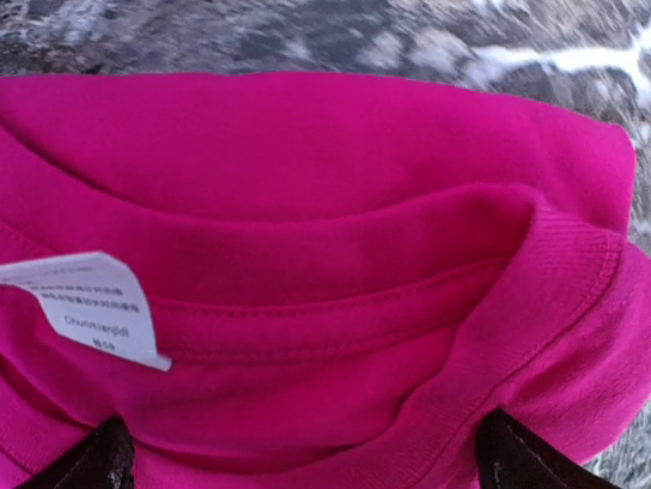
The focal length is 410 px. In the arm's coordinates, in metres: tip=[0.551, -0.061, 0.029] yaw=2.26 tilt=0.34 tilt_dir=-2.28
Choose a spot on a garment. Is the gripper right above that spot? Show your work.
Garment: pixel (373, 261)
Spot straight below the gripper: (305, 442)
Error right in the picture ≈ 0.014 m
Error up in the picture ≈ 0.047 m
Picture right, in the arm's axes = (cos(yaw), sin(yaw)) = (cos(2.26), sin(2.26)) = (-0.636, 0.772)
Picture up, in the arm's axes = (-sin(yaw), cos(yaw)) = (-0.772, -0.636)
Move = error right × picture right + error up × picture up = 0.014 × (-0.636, 0.772) + 0.047 × (-0.772, -0.636) = (-0.045, -0.019) m
Goal = tip + move = (0.551, -0.061) + (-0.045, -0.019) = (0.506, -0.080) m
Length of the move = √((-0.045)² + (-0.019)²) = 0.049 m
Lined up (within 0.02 m)? 0.049 ≥ 0.02, so no
